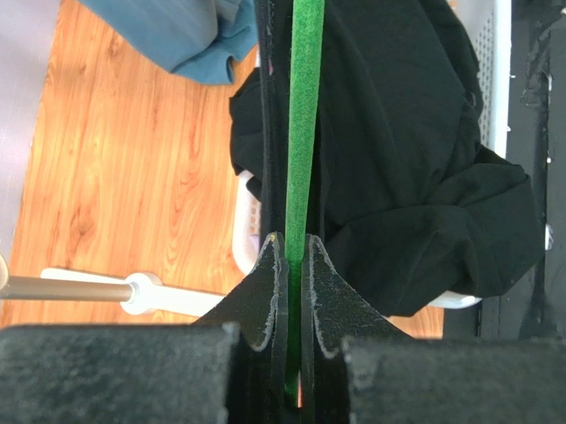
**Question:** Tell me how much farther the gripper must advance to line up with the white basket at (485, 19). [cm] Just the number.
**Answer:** 34.8

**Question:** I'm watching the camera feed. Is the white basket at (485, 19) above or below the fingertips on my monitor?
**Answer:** above

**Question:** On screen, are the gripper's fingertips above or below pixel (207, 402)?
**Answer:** above

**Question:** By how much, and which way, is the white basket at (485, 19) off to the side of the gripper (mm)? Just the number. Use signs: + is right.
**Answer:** 192

